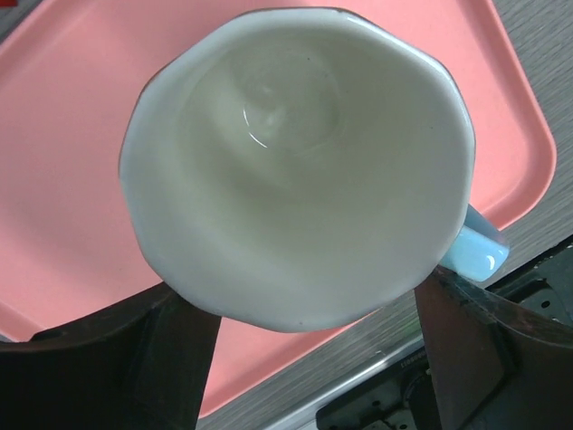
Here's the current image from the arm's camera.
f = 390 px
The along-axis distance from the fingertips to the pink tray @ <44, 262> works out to 3.6 cm.
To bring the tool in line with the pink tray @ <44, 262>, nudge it left.
